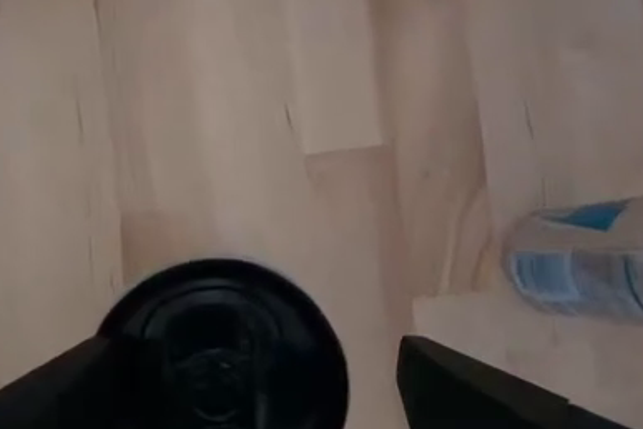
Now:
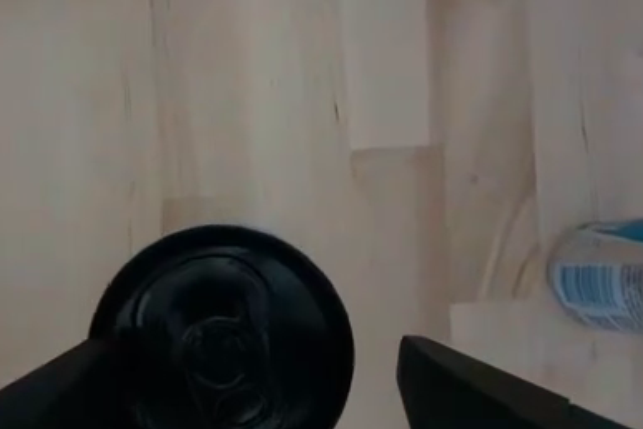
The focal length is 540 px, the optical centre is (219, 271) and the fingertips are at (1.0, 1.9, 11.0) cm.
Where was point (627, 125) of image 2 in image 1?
[567, 115]
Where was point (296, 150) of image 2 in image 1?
[250, 158]
